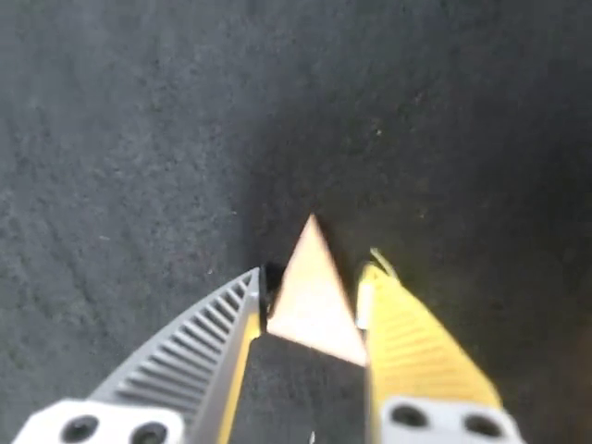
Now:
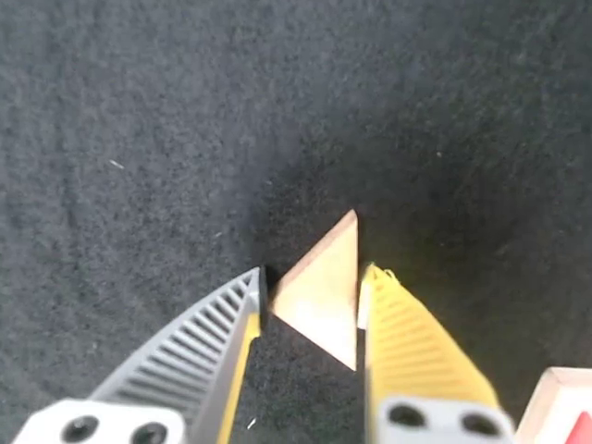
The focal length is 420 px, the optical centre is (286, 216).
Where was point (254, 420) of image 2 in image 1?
[314, 433]
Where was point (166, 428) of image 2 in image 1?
on the gripper
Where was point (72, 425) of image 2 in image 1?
on the gripper
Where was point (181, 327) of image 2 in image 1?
on the gripper
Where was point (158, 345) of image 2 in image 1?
on the gripper
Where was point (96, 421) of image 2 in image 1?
on the gripper
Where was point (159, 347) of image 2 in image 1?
on the gripper
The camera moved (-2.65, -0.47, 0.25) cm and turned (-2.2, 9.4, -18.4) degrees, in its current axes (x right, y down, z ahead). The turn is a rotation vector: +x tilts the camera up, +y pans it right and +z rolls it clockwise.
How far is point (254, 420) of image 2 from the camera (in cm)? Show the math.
Match in image 1: (314, 433)
Lens distortion: small
Corrected for the turn = (314, 433) rotated by (2.2, -9.4, 18.4) degrees = (179, 403)
Disparity in x = 179 − 254 = -75 px
Pixels from centre = 179 − 286 = -107 px
Depth = (focal length × move right − pixels from centre × move ahead) / disparity = (420 × (-2.65) − (-107) × 0.25) / (-75) = (-1113 − (-26.75)) / (-75) = -1086.25 / (-75) = 14.5 cm
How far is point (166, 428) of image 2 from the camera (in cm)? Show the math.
Match in image 1: it moves with the camera, so can't triangulate
Depth ≈ 7.0 cm
